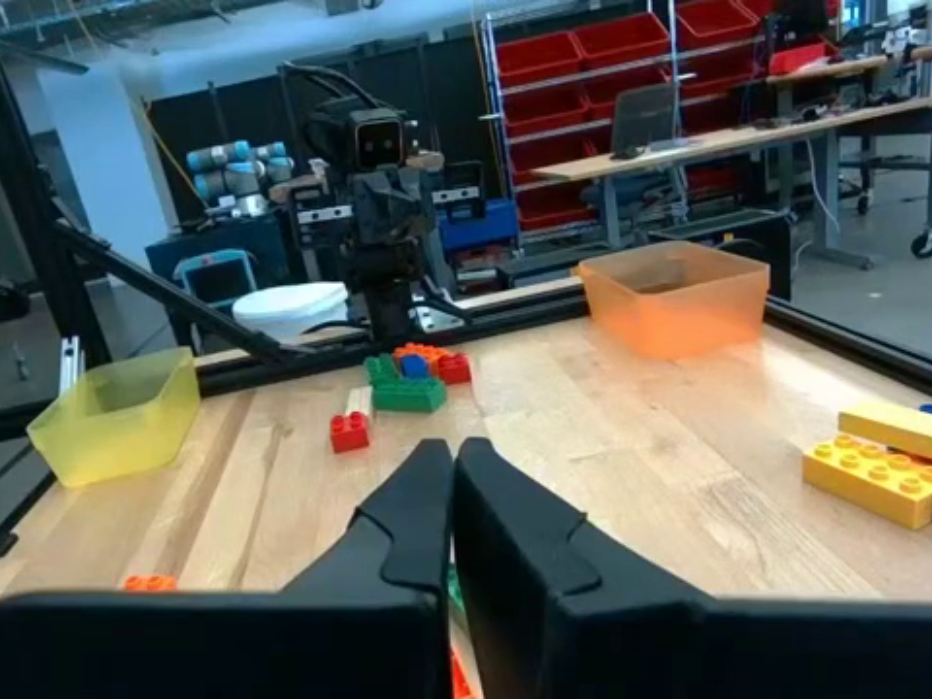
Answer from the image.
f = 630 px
Q: How much should the claw move across and up or down to aim at the brick at (903, 488), in cm? Digits only. Use signs: + is left and up.
A: -25.8, -12.5
Q: Is the separation between the red block at (350, 435) and the tool tip below 29 cm? True or false?
A: False
Q: Robot self-check: advance 40 cm in gripper direction; still short of the brick at (903, 488)? True or false?
A: False
